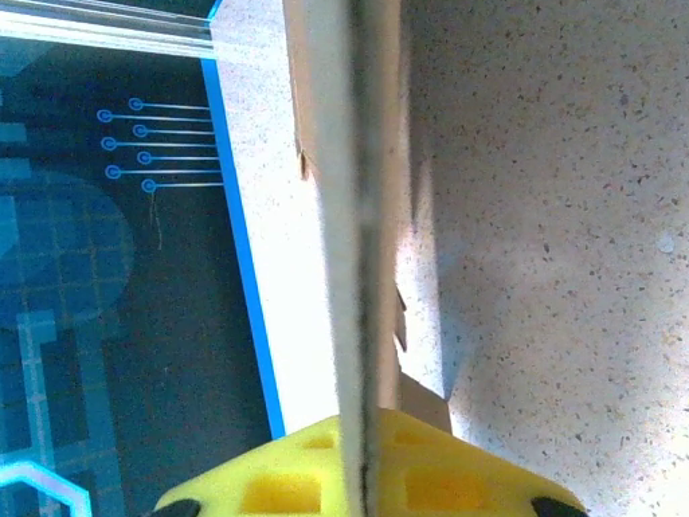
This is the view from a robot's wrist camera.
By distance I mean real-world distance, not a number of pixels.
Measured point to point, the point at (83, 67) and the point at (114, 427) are 43 cm apart.
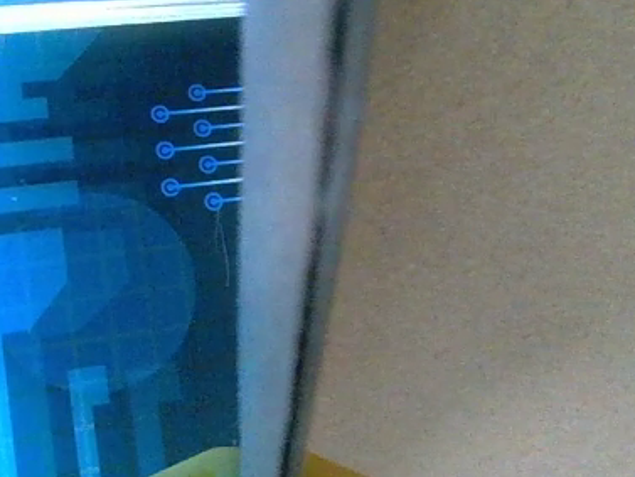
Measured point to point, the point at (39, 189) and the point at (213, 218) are 16 cm apart.
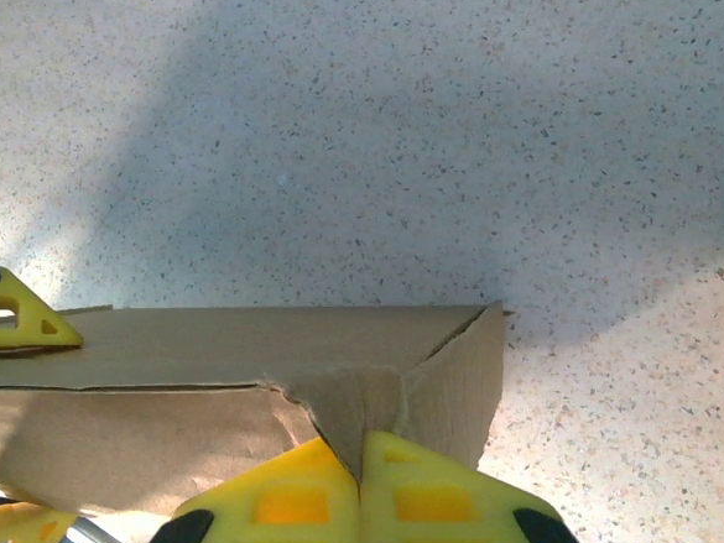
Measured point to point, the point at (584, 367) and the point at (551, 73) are 16 cm apart.
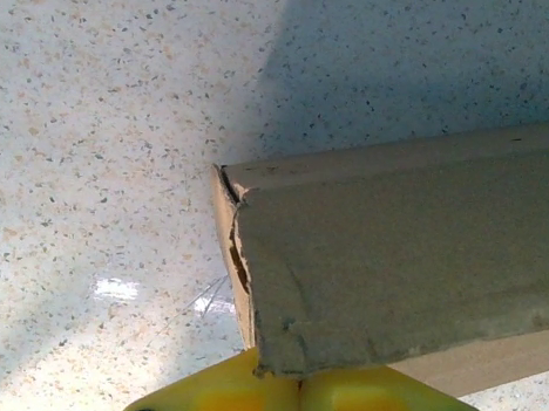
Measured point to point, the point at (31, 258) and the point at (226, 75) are 16 cm apart.
